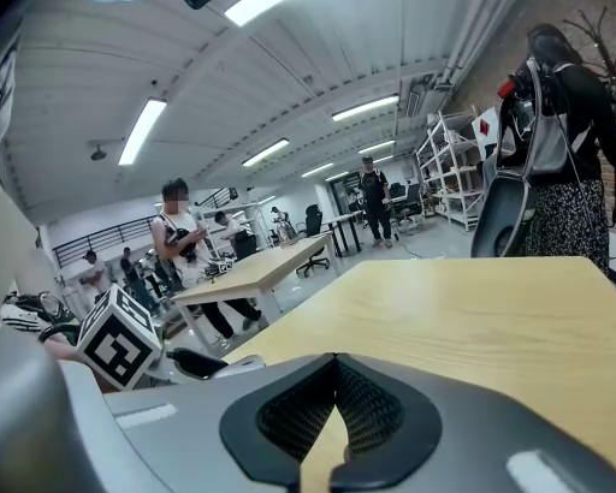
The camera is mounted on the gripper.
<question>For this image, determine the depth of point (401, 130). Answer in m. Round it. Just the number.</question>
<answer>4.4</answer>
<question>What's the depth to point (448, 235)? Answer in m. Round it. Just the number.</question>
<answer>2.5</answer>
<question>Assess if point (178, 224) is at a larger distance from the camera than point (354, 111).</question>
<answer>No</answer>
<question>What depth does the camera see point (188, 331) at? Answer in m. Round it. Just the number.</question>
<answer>2.5</answer>
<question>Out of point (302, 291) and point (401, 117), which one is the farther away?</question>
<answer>point (401, 117)</answer>
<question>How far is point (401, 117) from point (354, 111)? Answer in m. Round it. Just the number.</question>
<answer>1.8</answer>
